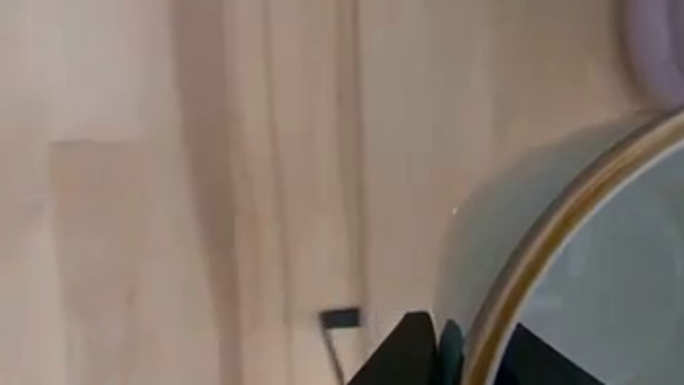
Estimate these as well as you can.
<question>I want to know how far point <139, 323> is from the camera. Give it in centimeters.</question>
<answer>About 35.7 centimeters from the camera.</answer>
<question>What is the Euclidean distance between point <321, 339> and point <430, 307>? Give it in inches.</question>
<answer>About 6.1 inches, straight-line.</answer>
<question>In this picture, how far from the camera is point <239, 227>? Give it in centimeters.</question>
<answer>Somewhere near 36.4 centimeters.</answer>
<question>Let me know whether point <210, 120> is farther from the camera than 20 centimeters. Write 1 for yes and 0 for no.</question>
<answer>1</answer>
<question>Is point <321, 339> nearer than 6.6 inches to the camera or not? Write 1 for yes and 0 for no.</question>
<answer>0</answer>
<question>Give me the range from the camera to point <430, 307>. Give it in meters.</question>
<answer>I'd estimate 0.233 meters.</answer>
